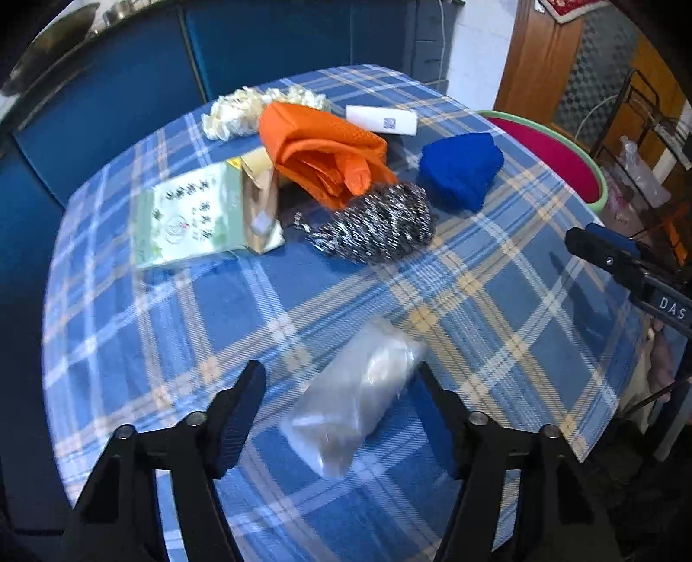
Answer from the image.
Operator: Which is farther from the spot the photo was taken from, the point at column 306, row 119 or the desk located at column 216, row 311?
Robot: The desk located at column 216, row 311.
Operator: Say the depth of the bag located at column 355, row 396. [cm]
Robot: Approximately 10.1 cm.
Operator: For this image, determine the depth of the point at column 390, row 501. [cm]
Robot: Approximately 10.0 cm.
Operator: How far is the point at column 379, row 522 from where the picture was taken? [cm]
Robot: Approximately 9.5 cm.
